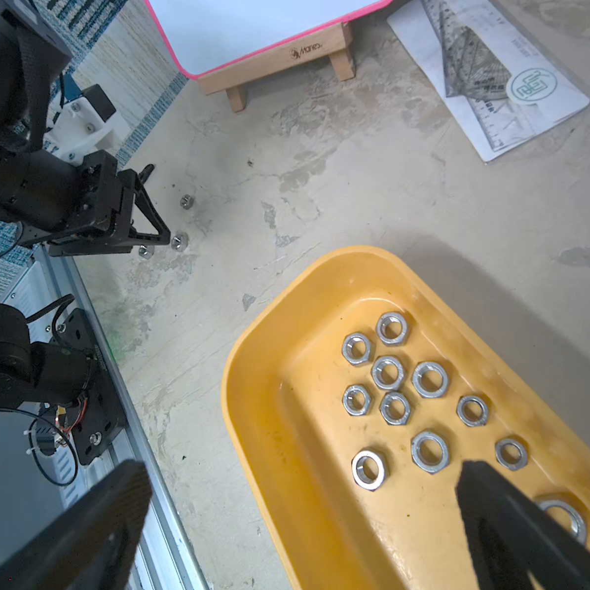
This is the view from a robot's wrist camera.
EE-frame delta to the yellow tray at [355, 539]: 0.04 meters right, 0.16 meters down, 0.08 meters forward
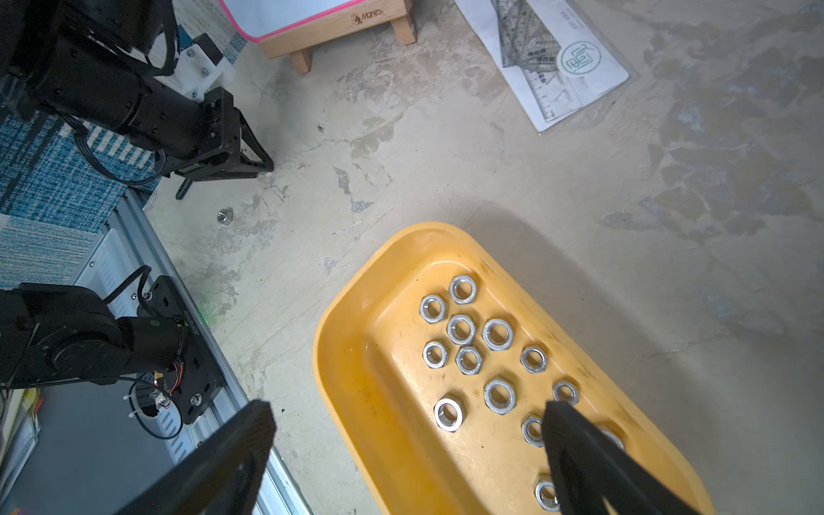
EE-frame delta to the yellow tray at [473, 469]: 0.05 meters right, 0.16 meters down, 0.08 meters forward
